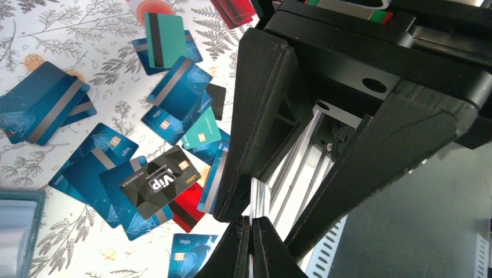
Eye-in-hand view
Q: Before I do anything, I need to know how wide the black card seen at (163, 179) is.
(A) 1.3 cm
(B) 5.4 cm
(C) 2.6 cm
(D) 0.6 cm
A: B
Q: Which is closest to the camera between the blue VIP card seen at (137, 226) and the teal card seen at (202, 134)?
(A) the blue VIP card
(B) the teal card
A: A
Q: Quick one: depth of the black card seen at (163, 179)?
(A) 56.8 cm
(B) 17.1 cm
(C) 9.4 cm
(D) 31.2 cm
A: D
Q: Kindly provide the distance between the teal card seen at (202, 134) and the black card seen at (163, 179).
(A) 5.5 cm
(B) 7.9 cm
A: B
